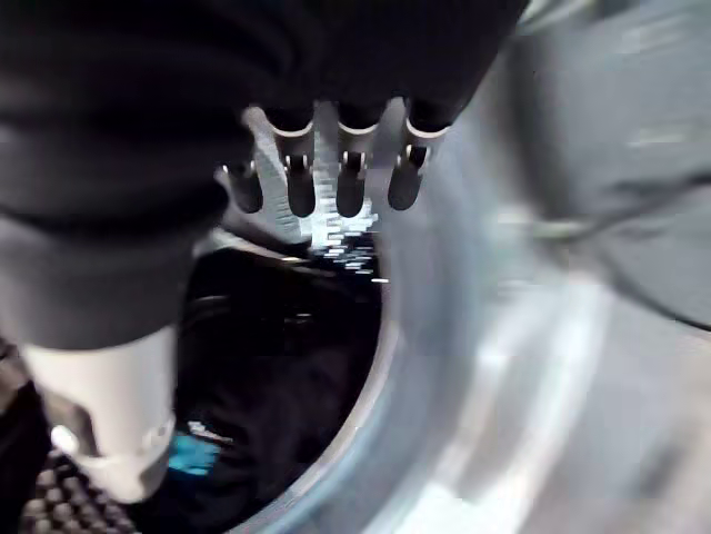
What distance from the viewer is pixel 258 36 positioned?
0.128 ft

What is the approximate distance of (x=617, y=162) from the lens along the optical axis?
7.5cm

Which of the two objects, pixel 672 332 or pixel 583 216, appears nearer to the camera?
pixel 583 216

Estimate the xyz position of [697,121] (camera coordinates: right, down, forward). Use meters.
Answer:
(0.066, -0.031, 0.065)

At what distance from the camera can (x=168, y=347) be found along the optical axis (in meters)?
0.061

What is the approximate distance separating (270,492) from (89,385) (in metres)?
0.067

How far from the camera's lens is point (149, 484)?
7.7 centimetres

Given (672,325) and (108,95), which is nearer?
(108,95)

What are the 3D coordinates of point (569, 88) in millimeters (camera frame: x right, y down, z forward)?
(45, -41, 71)

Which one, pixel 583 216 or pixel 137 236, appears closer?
pixel 137 236

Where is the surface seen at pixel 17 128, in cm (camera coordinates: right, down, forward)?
(-3.0, -1.4, 3.1)

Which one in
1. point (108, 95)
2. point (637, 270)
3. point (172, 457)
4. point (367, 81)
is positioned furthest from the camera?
point (637, 270)

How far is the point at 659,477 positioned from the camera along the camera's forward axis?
17.0 centimetres

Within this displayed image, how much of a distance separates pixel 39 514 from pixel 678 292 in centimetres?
22.5

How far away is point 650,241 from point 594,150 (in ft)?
0.229

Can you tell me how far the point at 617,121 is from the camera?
71 millimetres

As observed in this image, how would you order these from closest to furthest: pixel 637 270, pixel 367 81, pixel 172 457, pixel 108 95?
pixel 108 95 → pixel 367 81 → pixel 172 457 → pixel 637 270

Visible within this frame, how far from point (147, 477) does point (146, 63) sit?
0.257 feet

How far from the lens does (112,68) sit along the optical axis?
0.031 m

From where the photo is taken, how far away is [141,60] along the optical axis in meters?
0.032

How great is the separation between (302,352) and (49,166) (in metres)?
0.083

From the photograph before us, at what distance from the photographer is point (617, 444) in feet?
0.531

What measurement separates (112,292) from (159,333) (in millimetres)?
11
